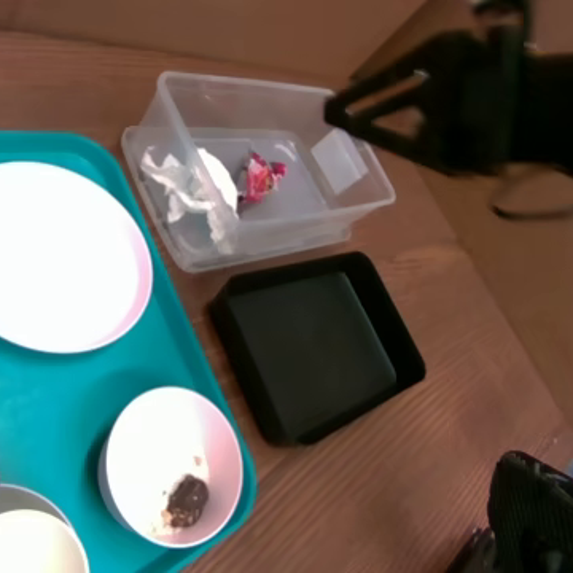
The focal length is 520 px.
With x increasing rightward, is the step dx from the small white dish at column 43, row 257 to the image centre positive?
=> Yes
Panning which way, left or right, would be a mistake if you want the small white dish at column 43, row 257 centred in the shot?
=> Right
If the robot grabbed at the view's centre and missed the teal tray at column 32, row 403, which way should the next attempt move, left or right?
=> Left
